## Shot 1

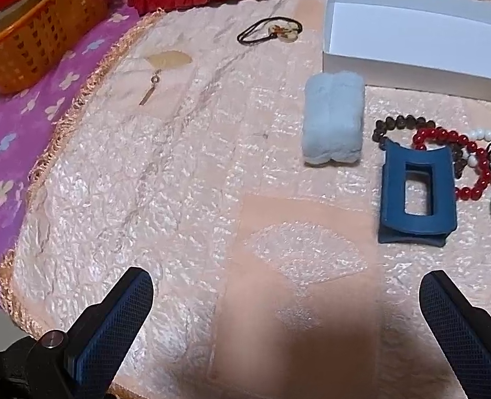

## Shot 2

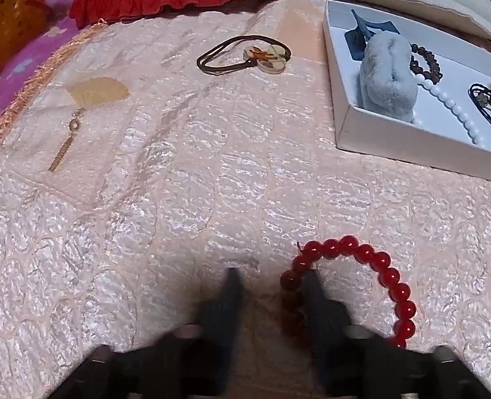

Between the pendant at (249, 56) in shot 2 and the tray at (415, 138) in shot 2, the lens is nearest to the tray.
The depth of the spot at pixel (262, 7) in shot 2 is 11.4 in.
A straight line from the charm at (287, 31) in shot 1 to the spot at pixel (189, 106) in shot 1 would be 6.0 in long.
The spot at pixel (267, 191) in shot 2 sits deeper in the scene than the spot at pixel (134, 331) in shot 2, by 1.6 in.
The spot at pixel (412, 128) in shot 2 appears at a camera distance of 5.5 in.
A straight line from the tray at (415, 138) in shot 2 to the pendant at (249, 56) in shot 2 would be 5.6 in long.
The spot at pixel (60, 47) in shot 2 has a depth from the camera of 10.9 in.
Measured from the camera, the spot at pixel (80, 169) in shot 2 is 6.4 in away.
